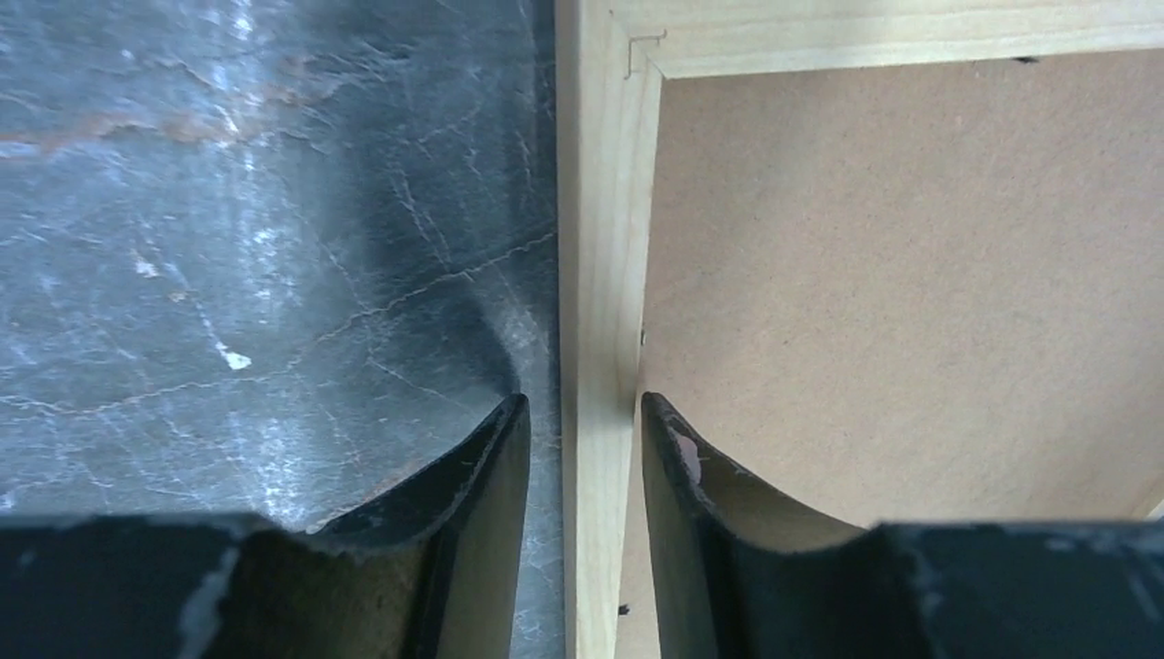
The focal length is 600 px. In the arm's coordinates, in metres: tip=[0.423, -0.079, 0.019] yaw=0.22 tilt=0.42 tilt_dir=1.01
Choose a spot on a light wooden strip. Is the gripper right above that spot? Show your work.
Light wooden strip: pixel (608, 78)
Going straight down, the gripper lands at: (583, 405)
Gap right in the image ≈ 0.005 m
Gap up in the image ≈ 0.078 m
Image right, in the arm's axes = (cos(yaw), sin(yaw)) = (cos(0.22), sin(0.22)) = (0.976, 0.218)
Image up, in the arm's axes = (-sin(yaw), cos(yaw)) = (-0.218, 0.976)
Move = gap right × image right + gap up × image up = 0.005 × (0.976, 0.218) + 0.078 × (-0.218, 0.976) = (-0.012, 0.077) m
New position = tip + move = (0.423, -0.079) + (-0.012, 0.077) = (0.411, -0.002) m
Distance to move = √((-0.012)² + 0.077²) = 0.078 m
Lined up (within 0.02 m)? 0.078 ≥ 0.02, so no
